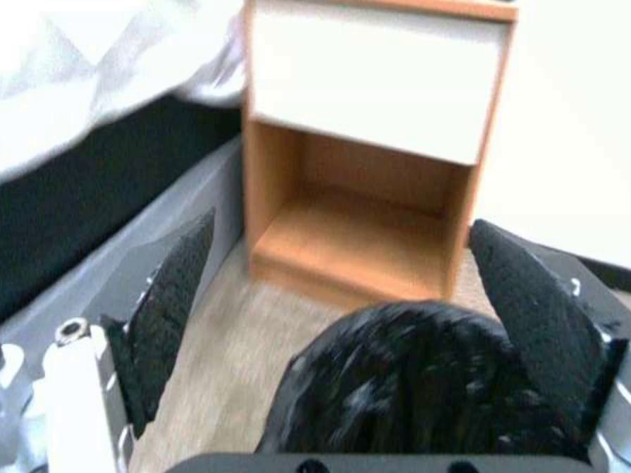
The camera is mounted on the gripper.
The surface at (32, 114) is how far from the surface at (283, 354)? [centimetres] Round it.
43 cm.

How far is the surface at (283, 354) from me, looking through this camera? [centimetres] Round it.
60 cm.

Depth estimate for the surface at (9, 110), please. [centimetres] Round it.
26 cm.

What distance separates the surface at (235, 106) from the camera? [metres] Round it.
0.73 m.

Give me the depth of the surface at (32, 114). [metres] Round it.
0.28 m.

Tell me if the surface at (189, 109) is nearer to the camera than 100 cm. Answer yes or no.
Yes.

